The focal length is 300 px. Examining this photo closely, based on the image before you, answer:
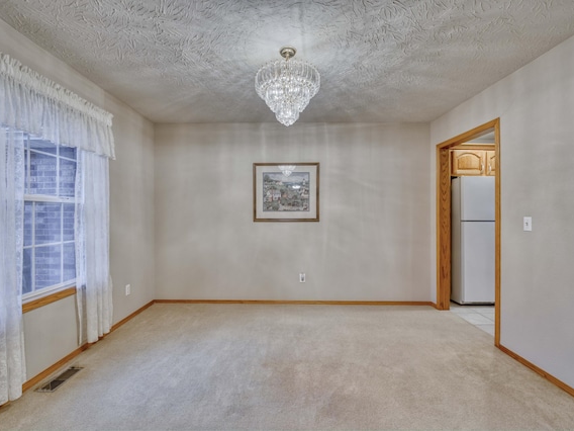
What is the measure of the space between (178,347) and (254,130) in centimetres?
280

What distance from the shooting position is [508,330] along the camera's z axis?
2716mm

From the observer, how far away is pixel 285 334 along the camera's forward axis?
10.1ft

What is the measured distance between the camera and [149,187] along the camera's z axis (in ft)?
13.1

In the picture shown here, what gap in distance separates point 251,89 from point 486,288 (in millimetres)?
3904

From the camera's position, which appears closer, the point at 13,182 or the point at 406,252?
the point at 13,182

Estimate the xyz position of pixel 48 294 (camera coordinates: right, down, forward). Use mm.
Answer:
(-1885, 625, 2345)

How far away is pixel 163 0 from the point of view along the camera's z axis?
67.6 inches

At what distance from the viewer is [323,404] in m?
1.96

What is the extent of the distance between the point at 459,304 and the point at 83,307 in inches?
175

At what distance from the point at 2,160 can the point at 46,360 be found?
5.02 ft

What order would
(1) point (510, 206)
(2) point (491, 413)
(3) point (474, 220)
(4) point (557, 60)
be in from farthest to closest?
(3) point (474, 220), (1) point (510, 206), (4) point (557, 60), (2) point (491, 413)

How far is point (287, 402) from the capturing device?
6.49 ft

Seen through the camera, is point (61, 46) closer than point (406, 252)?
Yes

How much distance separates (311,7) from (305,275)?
3.12 m

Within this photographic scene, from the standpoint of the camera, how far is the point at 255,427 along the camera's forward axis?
1748mm

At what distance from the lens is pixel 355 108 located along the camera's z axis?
11.7ft

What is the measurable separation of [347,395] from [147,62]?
2.91 meters

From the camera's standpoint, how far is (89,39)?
2.10 metres

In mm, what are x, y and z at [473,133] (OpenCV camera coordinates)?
(1980, -877, 3263)

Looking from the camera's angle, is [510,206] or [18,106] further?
[510,206]

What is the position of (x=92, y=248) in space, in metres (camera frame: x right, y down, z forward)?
(-1.77, 0.30, 2.71)

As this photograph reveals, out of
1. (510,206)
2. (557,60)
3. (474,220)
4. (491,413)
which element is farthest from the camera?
(474,220)
